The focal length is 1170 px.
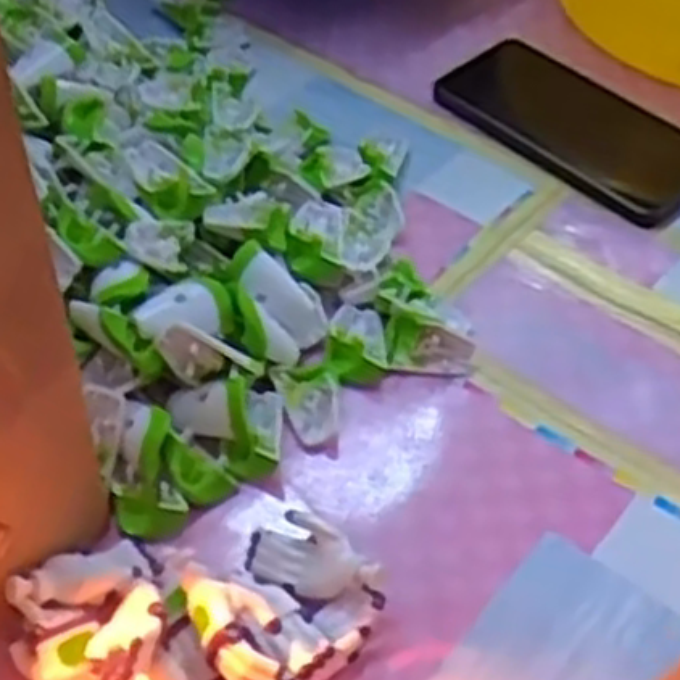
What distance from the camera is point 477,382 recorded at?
0.547 m

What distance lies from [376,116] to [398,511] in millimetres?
274

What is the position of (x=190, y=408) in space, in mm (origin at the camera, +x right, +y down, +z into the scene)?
(-65, 30, 511)

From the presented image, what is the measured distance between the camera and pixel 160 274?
1.729ft

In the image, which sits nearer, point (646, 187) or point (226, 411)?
point (226, 411)

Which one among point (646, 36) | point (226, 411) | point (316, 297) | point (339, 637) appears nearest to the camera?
point (339, 637)

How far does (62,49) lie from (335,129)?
17.4 centimetres

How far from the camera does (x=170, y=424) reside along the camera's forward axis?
0.496m

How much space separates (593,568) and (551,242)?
0.192 meters

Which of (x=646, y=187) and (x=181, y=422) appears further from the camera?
(x=646, y=187)

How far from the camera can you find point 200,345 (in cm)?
49.8

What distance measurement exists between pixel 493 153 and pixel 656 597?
0.913 feet

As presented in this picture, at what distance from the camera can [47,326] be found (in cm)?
39.4

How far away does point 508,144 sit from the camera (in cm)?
66.2

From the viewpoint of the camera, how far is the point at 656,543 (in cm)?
49.1

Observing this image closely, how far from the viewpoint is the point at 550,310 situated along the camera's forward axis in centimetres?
57.6

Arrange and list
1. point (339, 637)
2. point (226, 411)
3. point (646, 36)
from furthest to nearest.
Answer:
point (646, 36) → point (226, 411) → point (339, 637)

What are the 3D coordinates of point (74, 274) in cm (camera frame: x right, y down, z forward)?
(-11.6, -2.9, 50.8)

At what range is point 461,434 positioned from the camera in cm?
52.9

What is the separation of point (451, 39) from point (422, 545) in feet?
1.258

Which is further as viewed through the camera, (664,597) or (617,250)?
(617,250)

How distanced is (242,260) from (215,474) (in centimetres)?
10.8

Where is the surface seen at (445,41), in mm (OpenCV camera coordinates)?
(68, -194, 749)
